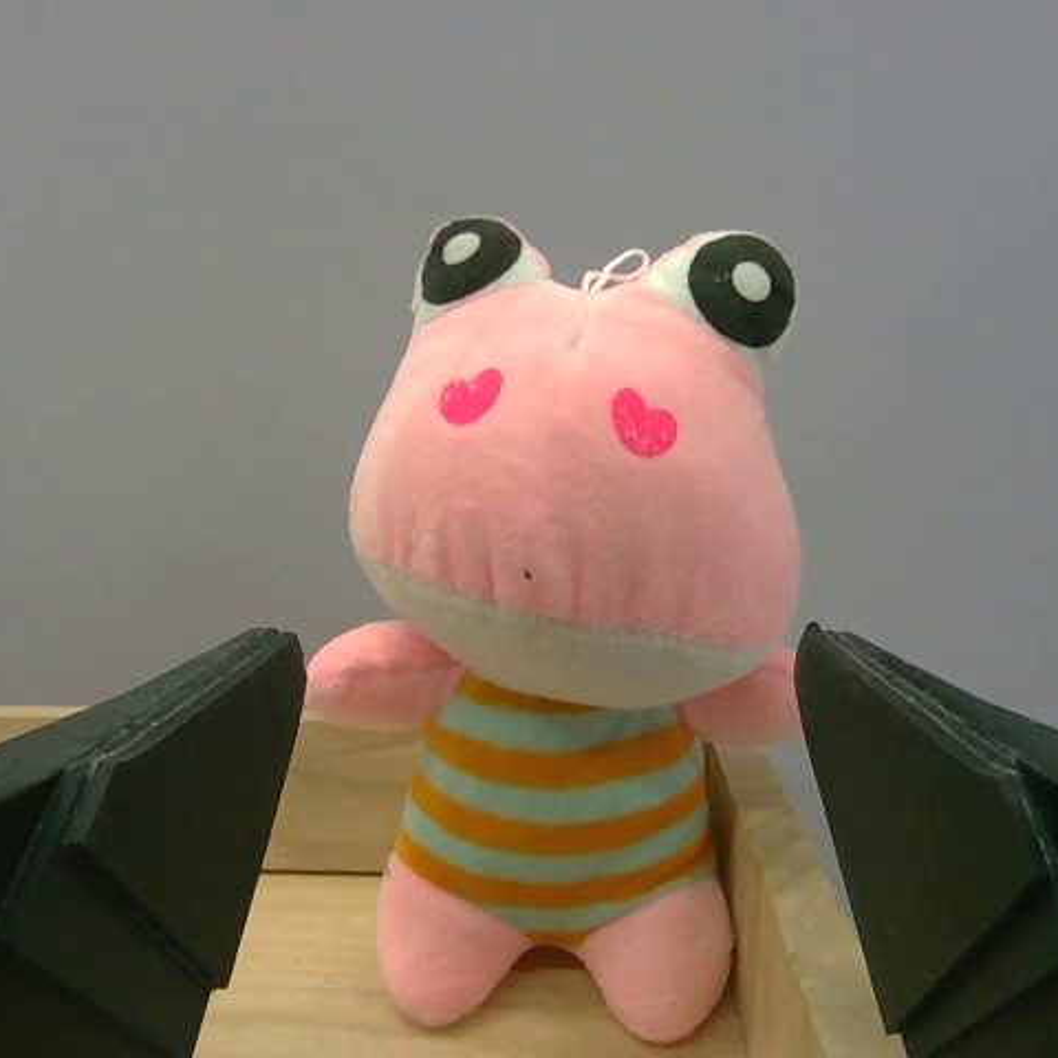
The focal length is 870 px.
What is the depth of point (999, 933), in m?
0.084
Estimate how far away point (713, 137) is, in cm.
35.5
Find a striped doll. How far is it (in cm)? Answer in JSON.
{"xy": [558, 772], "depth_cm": 20.5}
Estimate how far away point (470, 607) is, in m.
0.182
